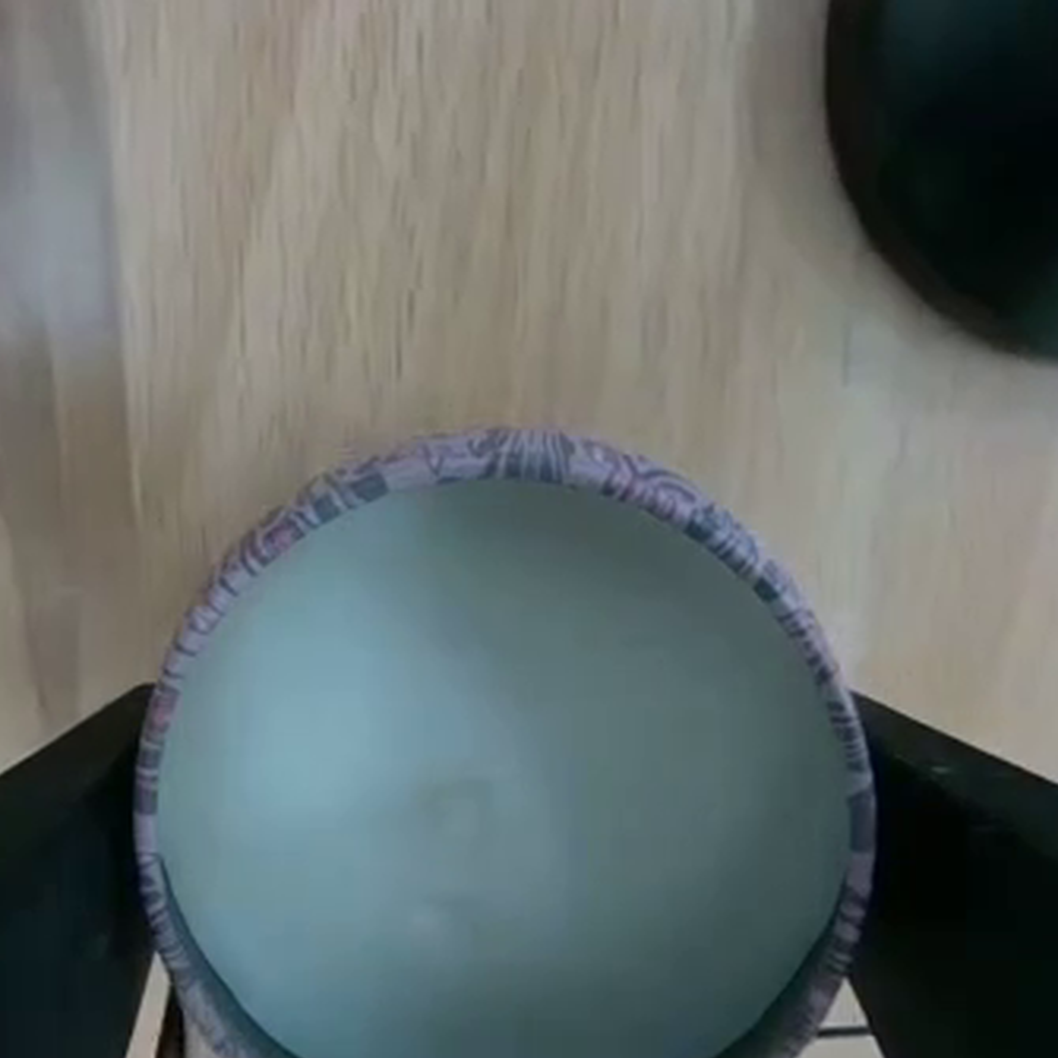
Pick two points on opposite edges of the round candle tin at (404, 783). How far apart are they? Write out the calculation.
Real size ≈ 6.0 cm
Edges: (137, 783), (873, 783)
Size in the image = 873 − 137 = 736 px
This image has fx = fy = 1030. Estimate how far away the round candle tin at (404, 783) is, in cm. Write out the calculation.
Depth = focal length × real size ÷ size in the image = 1030 × 6.0 ÷ 736 = 8.4 cm
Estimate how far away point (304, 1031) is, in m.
0.093
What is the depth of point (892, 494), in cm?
12.1
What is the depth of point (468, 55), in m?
0.105
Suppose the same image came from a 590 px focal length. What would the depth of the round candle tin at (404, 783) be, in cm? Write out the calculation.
Depth = focal length × real size ÷ size in the image = 590 × 6.0 ÷ 736 = 4.8 cm
